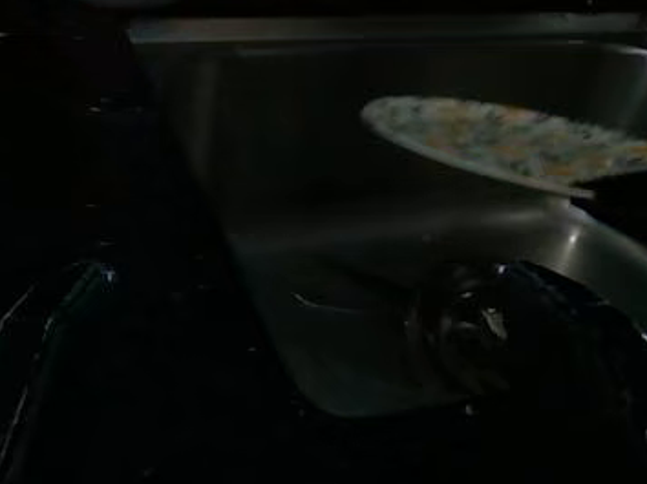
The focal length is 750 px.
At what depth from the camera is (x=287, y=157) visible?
631 millimetres

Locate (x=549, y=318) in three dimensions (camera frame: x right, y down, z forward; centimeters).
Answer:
(2.8, 1.0, 9.9)

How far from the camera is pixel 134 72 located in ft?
1.460

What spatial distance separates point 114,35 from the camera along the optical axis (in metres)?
0.484

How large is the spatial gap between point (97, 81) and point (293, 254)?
283 millimetres

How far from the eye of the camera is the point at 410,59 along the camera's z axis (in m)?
0.630

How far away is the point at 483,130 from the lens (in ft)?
1.455

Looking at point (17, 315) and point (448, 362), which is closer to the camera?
point (17, 315)

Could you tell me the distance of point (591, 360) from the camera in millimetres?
88

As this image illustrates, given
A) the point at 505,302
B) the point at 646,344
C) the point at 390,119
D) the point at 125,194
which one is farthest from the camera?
the point at 390,119

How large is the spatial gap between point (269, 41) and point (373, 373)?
0.271 metres

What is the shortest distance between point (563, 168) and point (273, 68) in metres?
0.256

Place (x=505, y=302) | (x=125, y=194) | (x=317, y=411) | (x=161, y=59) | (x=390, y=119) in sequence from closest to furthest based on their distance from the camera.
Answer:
1. (x=505, y=302)
2. (x=317, y=411)
3. (x=125, y=194)
4. (x=390, y=119)
5. (x=161, y=59)

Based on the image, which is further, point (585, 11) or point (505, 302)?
point (585, 11)

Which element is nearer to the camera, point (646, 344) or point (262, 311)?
point (646, 344)

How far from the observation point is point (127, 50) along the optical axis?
0.471m

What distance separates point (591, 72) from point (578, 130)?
0.982 feet

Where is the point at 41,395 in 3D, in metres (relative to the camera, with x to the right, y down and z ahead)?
(-0.030, 0.016, 0.076)

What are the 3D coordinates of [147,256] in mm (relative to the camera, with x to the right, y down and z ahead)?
(-73, 6, 302)

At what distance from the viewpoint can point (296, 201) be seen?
2.175ft

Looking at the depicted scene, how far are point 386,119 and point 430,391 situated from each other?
0.236m

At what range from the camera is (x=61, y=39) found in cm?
46.7

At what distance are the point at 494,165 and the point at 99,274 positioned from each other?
33.3 centimetres
